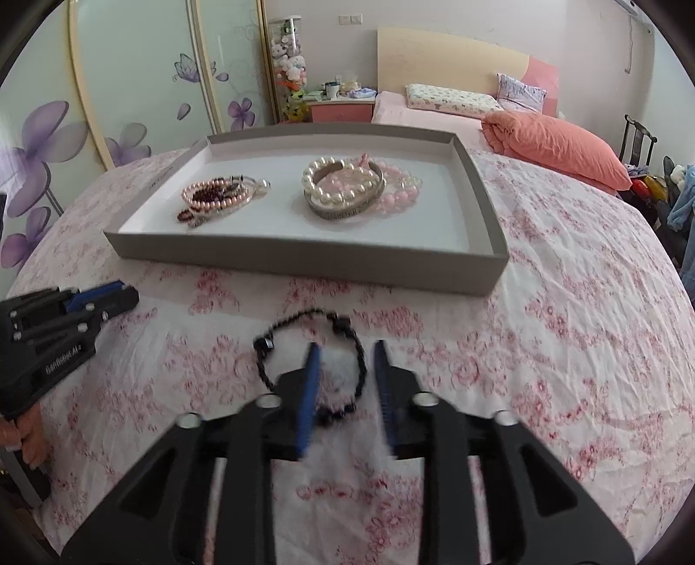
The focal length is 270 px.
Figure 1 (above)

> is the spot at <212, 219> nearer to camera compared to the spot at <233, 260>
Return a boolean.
false
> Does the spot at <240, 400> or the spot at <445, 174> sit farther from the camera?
the spot at <445, 174>
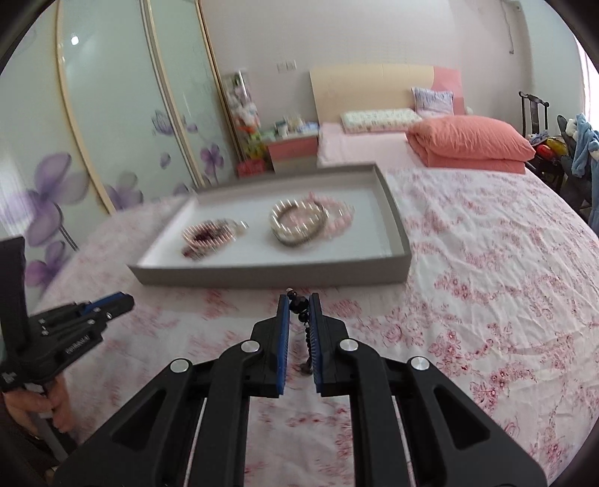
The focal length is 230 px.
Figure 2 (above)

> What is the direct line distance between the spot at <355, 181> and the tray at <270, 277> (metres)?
0.216 m
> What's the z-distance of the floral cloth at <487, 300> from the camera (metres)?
0.151 m
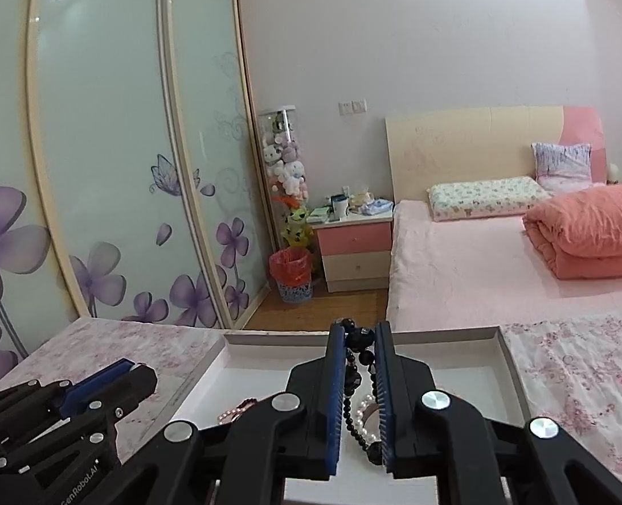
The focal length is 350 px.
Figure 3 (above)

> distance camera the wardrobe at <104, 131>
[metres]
1.123 m
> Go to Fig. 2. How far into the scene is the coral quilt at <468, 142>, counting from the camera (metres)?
0.806 m
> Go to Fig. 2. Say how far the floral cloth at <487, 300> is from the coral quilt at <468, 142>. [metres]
1.059 m
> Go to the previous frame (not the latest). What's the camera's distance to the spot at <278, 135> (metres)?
1.903 m
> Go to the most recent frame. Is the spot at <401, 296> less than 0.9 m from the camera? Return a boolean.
false
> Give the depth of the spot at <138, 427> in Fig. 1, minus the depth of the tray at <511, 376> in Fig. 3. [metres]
-0.166 m
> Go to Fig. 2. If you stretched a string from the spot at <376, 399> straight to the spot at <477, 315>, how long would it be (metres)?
0.159 m
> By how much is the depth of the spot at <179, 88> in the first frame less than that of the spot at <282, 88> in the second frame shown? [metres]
0.935 m
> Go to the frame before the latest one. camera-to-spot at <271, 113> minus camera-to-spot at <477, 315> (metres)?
1.865 m
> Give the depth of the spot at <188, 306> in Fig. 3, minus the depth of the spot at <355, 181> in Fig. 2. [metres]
1.254 m
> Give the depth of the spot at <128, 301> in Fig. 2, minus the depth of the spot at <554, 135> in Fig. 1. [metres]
-0.533 m
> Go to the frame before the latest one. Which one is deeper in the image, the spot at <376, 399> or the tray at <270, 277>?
the tray at <270, 277>
